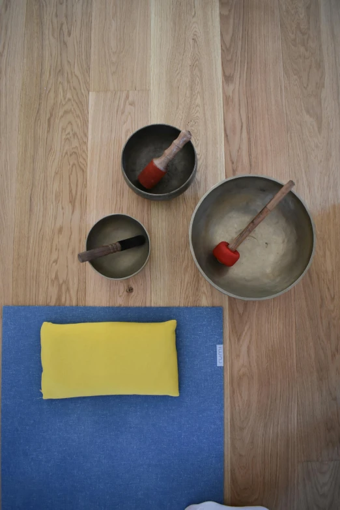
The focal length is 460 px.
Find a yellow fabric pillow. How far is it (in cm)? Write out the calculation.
Pixel: (109, 359)
Edge pixels: (41, 361), (176, 358)
Apparent size = √((176 − 41)² + (361 − 358)²) = 135 px
True size ≈ 37.1 cm
Depth = focal length × true size ÷ apparent size = 460 × 37.1 ÷ 135 = 126.4 cm
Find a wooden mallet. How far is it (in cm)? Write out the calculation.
Pixel: (231, 247)
Edge pixels: (219, 261), (292, 181)
Apparent size = √((292 − 219)² + (261 − 181)²) = 108 px
True size ≈ 27.8 cm
Depth = focal length × true size ÷ apparent size = 460 × 27.8 ÷ 108 = 118.4 cm
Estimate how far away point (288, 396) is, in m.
1.315
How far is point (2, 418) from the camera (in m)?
1.319
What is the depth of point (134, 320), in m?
1.316
